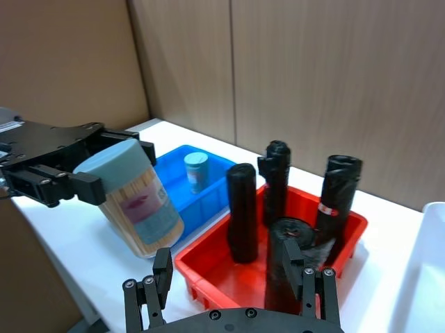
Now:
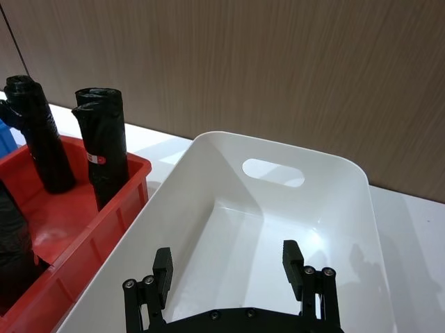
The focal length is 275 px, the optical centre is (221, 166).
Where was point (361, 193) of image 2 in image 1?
out of view
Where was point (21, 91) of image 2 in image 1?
[278, 153]
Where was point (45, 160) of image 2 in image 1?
[274, 203]
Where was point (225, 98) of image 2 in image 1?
[431, 166]
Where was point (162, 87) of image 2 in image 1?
[359, 149]
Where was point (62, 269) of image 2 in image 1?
hidden
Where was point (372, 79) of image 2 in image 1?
out of view
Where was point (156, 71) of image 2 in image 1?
[357, 135]
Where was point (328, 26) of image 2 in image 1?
out of view
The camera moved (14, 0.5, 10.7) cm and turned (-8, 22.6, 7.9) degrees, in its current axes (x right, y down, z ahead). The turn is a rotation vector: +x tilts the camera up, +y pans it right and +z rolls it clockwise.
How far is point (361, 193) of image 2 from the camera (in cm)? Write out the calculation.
In image 1: out of view, so can't triangulate
Depth by eye ≈ 28.3 cm
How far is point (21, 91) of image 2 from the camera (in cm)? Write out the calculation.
In image 1: (278, 153)
Lens distortion: small
Without the rotation = (278, 153) rotated by (8, -22.6, -7.9) degrees = (163, 113)
Parallax in x = 163 - 21 = 142 px
Pixels from centre = 163 - 221 = -58 px
Depth = (focal length · move right - pixels from centre · move ahead) / parallax = (275 · 14 - (-58) · 10.7) / 142 = (3850 - (-620.6)) / 142 = 4470.6 / 142 = 31.5 cm
